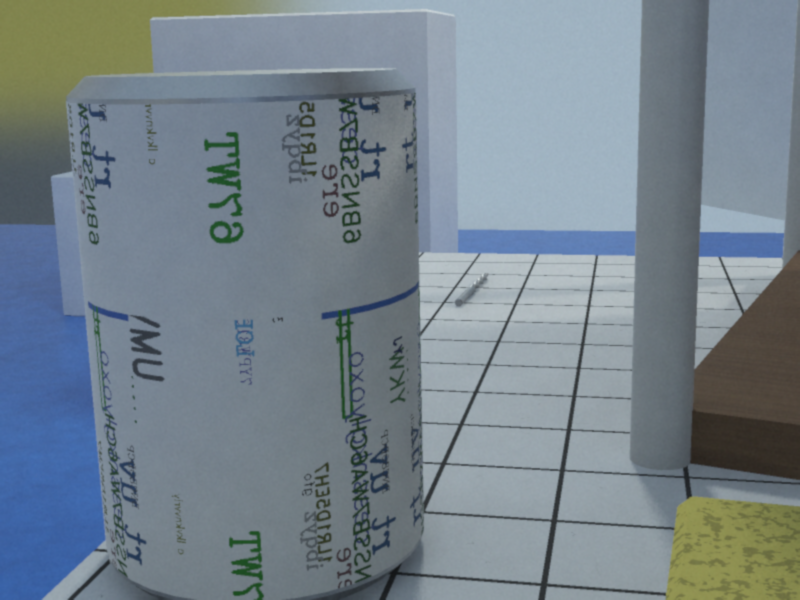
distance from pixel 337,177 to the can @ 253,326 is roughly 33mm
In the comparison between pixel 431,203 and the can @ 253,326, the closer to the camera is the can @ 253,326.
For pixel 93,490 versus pixel 337,177, closer to the camera is pixel 337,177.
Pixel 195,211 is at a depth of 201mm.
The Euclidean distance from pixel 474,313 to pixel 93,490 measures 1666mm.
Between pixel 351,573 and pixel 474,313, the one that lies farther from the camera is pixel 474,313.
The depth of pixel 665,575 is 236mm.
As the crow flies, pixel 431,203 to pixel 195,211 is 1832mm.
